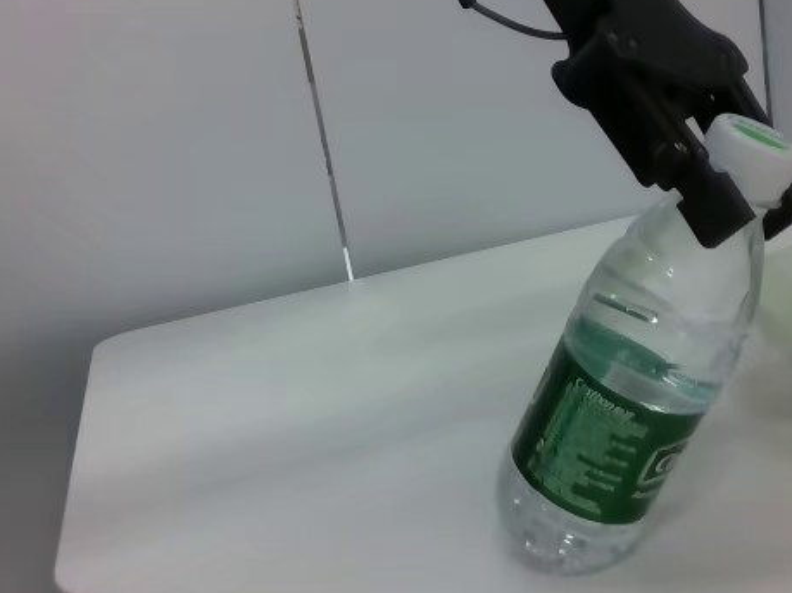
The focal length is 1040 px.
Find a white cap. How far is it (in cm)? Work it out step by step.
Location: (746, 147)
Opposite edges: (711, 127), (788, 185)
Size in the image = sqrt((788 - 711)^2 + (185 - 127)^2) = 96 px
True size: about 3.3 cm
Distance = focal length * true size / size in the image = 1040 * 3.3 / 96 = 35.8 cm
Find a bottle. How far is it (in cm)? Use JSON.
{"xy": [646, 355], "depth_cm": 35.8}
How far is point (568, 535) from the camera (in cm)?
39.2
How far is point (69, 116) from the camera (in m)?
0.809
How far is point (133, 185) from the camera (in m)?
0.835
